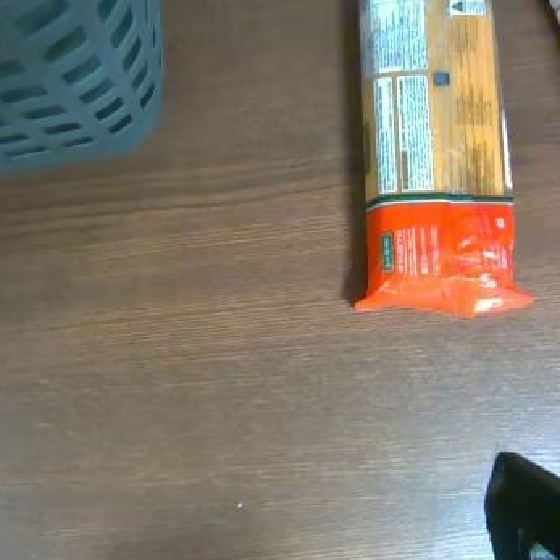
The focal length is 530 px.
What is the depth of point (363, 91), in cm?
33.5
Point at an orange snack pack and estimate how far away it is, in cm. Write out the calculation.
Location: (439, 189)
Endpoints: (367, 155), (507, 157)
Size in pixels = √((507 - 367)² + (157 - 155)²) = 140 px
Real size ≈ 8.4 cm
Distance from the camera = focal length · real size / size in pixels = 530 · 8.4 / 140 = 31.8 cm
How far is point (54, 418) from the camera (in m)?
0.352
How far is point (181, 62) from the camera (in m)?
0.380
